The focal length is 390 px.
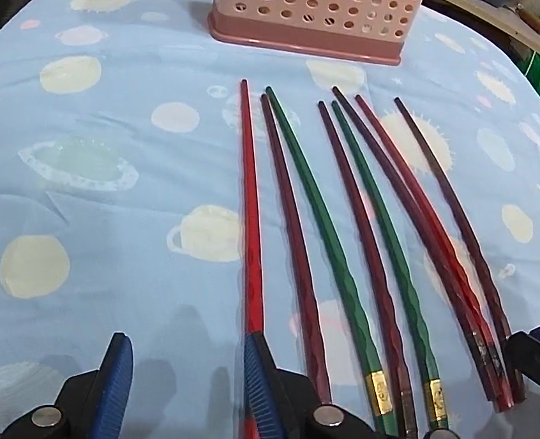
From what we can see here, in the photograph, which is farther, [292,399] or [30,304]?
[30,304]

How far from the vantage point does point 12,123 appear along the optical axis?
201 mm

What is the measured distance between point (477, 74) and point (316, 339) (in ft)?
1.33

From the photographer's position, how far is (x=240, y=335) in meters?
0.16

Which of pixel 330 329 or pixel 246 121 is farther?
pixel 246 121

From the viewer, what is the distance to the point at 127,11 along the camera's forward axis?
0.31 meters

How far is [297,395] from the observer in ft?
0.28

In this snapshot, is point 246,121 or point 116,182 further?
point 246,121

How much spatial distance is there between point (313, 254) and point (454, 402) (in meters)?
0.11

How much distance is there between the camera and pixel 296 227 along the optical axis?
202 mm

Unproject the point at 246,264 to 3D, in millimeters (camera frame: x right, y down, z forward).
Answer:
(-11, 21, 184)

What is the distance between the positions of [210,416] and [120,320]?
0.06 m

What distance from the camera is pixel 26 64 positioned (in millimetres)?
239

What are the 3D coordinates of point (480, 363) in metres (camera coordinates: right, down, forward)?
(0.119, 0.074, 0.182)

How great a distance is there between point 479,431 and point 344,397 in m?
0.09

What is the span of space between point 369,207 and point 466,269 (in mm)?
73

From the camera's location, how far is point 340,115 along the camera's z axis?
27.0 cm

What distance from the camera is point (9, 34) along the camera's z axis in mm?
264

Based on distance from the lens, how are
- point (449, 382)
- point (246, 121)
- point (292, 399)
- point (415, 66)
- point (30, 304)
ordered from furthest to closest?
point (415, 66)
point (246, 121)
point (449, 382)
point (30, 304)
point (292, 399)

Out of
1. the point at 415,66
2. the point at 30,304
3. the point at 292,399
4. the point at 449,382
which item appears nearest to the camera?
the point at 292,399

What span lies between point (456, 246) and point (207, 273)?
0.514 ft

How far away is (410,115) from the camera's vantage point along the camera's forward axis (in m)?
0.29

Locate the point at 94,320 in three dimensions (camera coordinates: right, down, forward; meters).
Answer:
(-0.073, 0.043, 0.149)
